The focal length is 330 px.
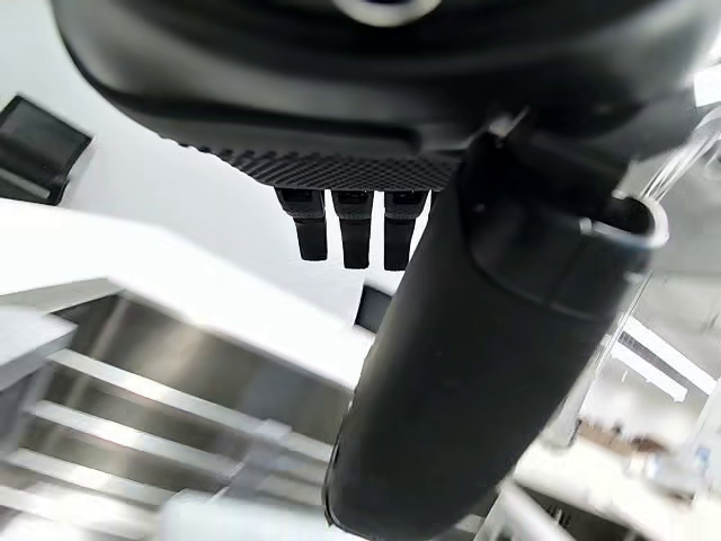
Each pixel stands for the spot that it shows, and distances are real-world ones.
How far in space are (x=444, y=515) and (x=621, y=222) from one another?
0.067 metres

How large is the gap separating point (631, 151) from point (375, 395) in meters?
0.056

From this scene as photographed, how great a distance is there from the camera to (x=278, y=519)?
0.163 meters

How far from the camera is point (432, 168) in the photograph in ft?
0.210

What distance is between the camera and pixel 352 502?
7.8 cm

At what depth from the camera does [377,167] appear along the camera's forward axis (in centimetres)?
6.6

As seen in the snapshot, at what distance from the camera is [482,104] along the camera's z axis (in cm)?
4.2

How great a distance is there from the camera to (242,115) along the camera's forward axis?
0.046m

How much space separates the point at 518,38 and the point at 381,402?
0.058 metres

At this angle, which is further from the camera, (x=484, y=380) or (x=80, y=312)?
(x=80, y=312)

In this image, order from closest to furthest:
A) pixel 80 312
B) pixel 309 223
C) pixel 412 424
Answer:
pixel 412 424
pixel 309 223
pixel 80 312

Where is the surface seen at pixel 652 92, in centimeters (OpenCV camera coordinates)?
(3.3, -2.3, 4.0)

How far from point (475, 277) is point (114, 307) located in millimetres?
336

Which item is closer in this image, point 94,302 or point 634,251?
point 634,251

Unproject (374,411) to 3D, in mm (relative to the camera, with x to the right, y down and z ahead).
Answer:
(-1, 25, 66)

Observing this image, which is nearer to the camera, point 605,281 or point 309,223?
point 605,281

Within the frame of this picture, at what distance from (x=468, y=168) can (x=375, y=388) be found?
0.043m

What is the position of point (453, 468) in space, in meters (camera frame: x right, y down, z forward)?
(0.014, 0.034, 0.064)

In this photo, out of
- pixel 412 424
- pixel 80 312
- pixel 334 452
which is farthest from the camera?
pixel 80 312

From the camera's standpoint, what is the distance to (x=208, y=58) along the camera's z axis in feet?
0.132

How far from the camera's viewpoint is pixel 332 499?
0.086m

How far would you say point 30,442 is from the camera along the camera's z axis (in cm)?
20.8
